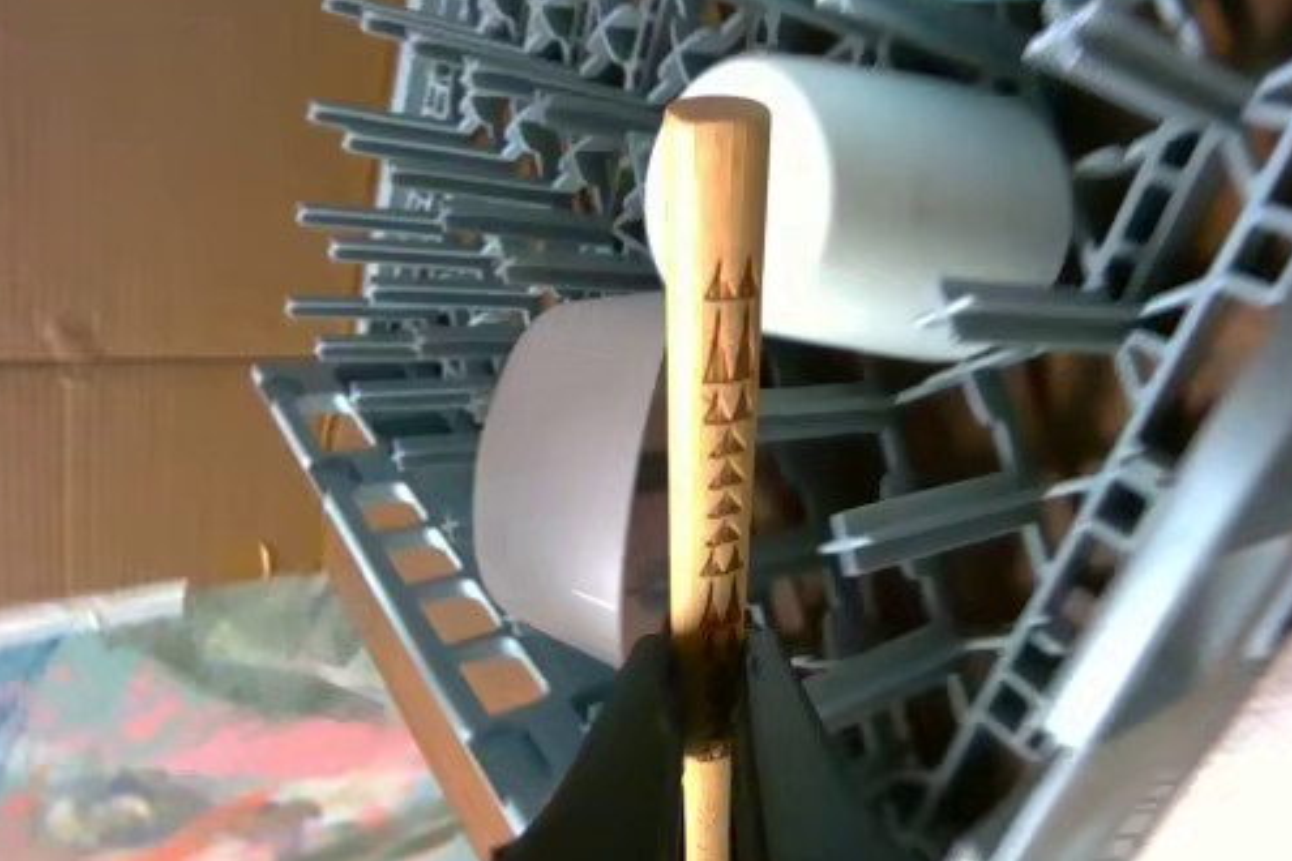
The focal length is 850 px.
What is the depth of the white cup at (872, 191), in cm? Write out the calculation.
Real size ≈ 6.1 cm
Endpoints: (848, 347), (891, 74)
Size in the image = sqrt((891 - 848)^2 + (347 - 74)^2) = 276 px
Distance = focal length * real size / size in the image = 850 * 6.1 / 276 = 18.8 cm
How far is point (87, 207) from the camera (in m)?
0.53
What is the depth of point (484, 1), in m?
0.43
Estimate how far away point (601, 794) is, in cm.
6.3
